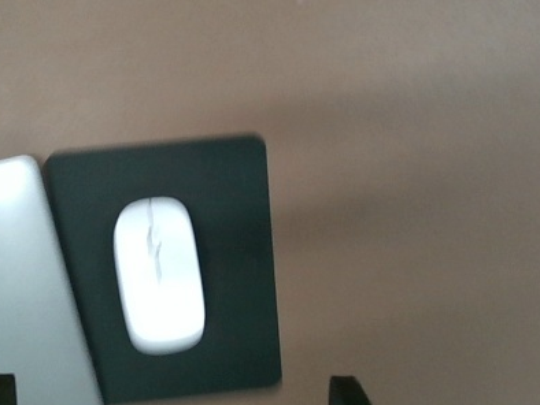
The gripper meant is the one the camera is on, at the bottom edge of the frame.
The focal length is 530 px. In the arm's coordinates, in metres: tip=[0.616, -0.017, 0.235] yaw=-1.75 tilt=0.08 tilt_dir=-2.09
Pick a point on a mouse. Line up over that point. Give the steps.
Mouse: at (154, 234)
Where the gripper would land: (169, 251)
Offset right in the image ≈ -0.011 m
Offset up in the image ≈ 0.013 m
Image right, in the arm's axes = (cos(yaw), sin(yaw)) = (cos(-1.75), sin(-1.75)) = (-0.178, -0.984)
Image up, in the arm's axes = (-sin(yaw), cos(yaw)) = (0.984, -0.178)
Move = offset right × image right + offset up × image up = -0.011 × (-0.178, -0.984) + 0.013 × (0.984, -0.178) = (0.015, 0.009) m
Goal = tip + move = (0.616, -0.017) + (0.015, 0.009) = (0.631, -0.008) m
Distance to move = √(0.015² + 0.009²) = 0.017 m
Lined up before moving (within 0.02 m)? 0.017 < 0.02, so yes
